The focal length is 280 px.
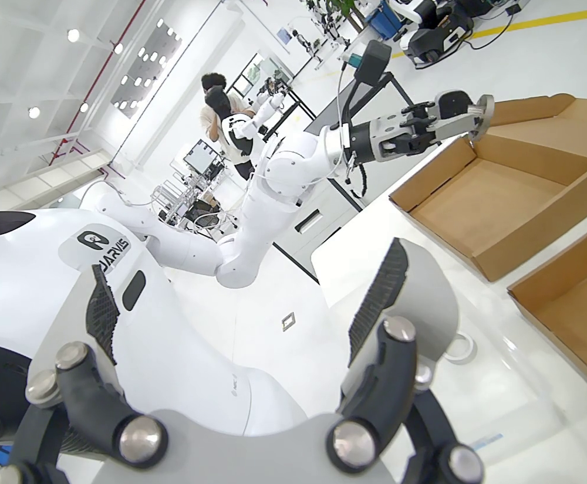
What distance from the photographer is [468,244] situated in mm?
572

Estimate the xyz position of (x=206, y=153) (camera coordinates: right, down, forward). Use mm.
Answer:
(-1345, -1311, 4097)

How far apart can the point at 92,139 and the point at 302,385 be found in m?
6.297

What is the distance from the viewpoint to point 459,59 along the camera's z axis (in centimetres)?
291.3

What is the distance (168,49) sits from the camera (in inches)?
186.49

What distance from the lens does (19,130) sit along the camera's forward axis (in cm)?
377.9

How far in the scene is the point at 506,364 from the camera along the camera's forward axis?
40.4 cm

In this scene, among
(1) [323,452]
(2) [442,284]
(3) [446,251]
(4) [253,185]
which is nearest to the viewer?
(1) [323,452]

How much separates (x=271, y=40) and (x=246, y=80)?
2.410 feet

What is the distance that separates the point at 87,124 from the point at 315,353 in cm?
602.0

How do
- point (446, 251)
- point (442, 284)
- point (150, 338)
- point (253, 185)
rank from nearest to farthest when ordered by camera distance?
point (442, 284) → point (150, 338) → point (253, 185) → point (446, 251)

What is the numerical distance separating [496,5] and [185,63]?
4461 mm

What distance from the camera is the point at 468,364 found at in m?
0.435

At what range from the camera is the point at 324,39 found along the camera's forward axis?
14.565 ft

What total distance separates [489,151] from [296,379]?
1.449 meters

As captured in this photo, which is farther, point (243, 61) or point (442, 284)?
point (243, 61)

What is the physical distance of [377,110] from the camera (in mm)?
1028

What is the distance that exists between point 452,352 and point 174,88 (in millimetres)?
5902

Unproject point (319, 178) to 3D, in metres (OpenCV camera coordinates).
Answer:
(0.035, -0.100, 0.461)

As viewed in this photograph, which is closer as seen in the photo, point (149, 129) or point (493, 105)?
point (493, 105)

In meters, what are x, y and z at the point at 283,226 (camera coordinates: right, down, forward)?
(-0.027, -0.026, 0.521)

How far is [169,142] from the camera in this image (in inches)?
207.52
